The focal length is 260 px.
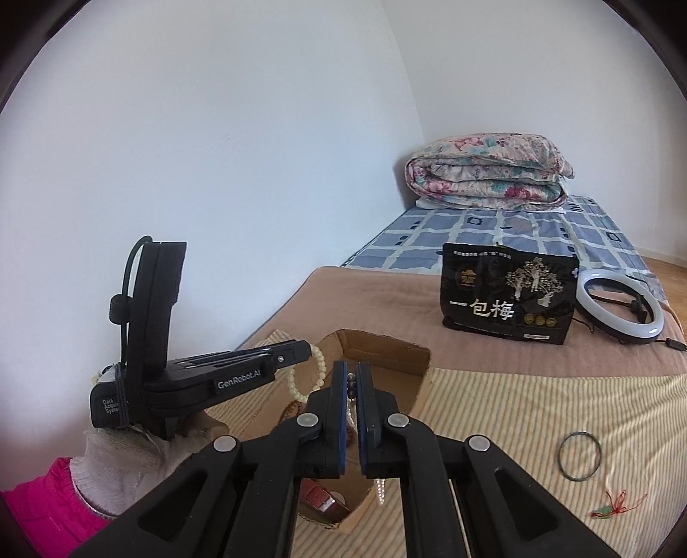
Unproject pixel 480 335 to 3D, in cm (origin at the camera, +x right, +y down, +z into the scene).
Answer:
(23.1, 6.2, 41.1)

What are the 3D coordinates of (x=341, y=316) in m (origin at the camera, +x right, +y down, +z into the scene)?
(-0.009, 0.037, 0.555)

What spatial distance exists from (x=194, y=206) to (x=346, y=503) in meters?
0.542

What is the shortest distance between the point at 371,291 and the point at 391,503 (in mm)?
453

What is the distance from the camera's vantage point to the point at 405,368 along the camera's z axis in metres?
0.379

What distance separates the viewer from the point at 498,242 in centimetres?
69.2

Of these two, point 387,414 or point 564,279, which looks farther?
point 564,279

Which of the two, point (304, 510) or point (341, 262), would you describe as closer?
point (304, 510)

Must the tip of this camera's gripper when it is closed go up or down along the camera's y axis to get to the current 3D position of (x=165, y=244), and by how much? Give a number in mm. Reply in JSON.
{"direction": "up", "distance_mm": 68}

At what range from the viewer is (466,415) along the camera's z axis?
295 mm

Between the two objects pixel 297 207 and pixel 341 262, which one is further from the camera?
pixel 341 262

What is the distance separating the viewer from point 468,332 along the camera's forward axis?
0.424m

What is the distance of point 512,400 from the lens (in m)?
0.287

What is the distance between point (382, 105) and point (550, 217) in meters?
0.837

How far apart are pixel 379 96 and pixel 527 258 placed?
100.2 cm

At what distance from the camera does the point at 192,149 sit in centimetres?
39.3

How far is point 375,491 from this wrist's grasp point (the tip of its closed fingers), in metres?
0.173

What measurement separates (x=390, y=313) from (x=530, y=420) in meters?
0.339

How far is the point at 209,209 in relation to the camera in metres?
0.459

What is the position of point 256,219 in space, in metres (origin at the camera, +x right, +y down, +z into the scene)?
(-0.204, -0.179, 0.558)

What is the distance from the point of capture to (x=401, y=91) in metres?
1.050

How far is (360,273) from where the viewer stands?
680 mm

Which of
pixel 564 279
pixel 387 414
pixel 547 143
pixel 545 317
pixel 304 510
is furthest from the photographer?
pixel 547 143

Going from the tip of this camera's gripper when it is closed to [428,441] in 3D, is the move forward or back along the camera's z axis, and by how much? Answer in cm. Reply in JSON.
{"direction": "back", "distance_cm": 6.4}

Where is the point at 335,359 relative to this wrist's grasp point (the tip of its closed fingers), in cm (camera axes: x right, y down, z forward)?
(-1.8, 6.3, 29.8)

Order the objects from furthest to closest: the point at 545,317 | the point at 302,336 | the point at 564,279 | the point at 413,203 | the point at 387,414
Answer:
the point at 413,203, the point at 302,336, the point at 545,317, the point at 564,279, the point at 387,414

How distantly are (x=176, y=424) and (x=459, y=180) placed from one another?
1.157 metres
